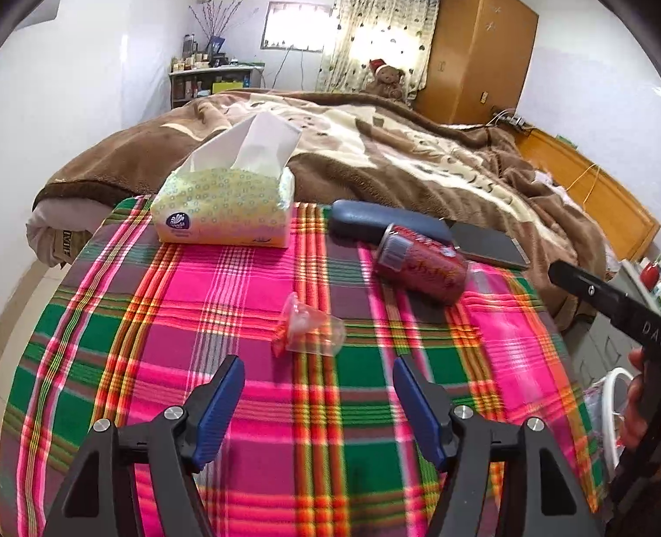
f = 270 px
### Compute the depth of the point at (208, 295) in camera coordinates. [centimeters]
Roughly 19.8 centimeters.

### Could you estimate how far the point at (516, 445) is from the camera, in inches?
Roughly 2.2 inches.

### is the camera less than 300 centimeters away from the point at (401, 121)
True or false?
True.

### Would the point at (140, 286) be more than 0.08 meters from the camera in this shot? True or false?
True.

